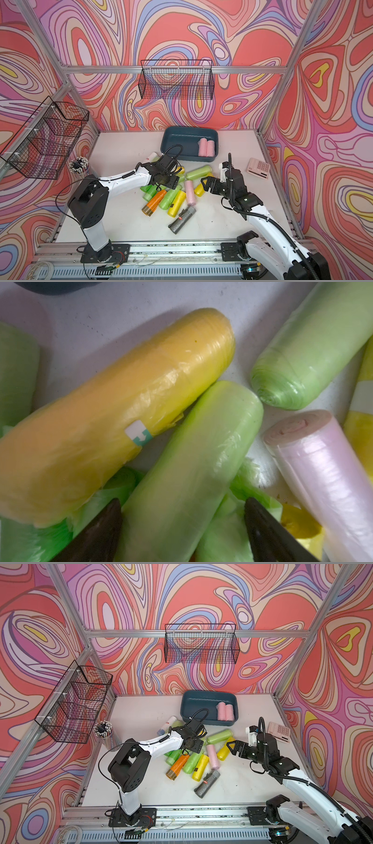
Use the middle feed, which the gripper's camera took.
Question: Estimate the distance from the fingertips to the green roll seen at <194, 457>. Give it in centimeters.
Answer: It's 3.0 cm.

